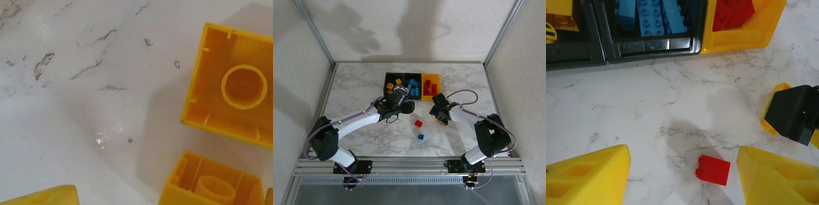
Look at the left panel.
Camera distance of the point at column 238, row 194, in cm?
Roughly 9.8 cm
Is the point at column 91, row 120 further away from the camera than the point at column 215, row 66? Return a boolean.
True
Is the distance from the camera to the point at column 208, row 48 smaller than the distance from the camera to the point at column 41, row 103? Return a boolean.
True
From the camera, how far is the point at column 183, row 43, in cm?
Roughly 10.7 cm
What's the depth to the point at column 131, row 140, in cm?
Roughly 12.1 cm
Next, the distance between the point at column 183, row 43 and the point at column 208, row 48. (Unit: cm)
Roughly 2.5 cm
